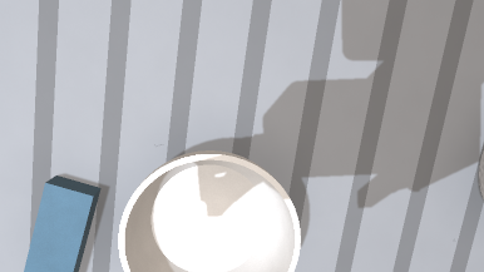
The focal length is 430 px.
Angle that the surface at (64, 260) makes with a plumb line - 90°
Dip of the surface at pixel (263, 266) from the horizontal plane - 70°
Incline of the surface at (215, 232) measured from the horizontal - 0°
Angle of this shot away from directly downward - 9°
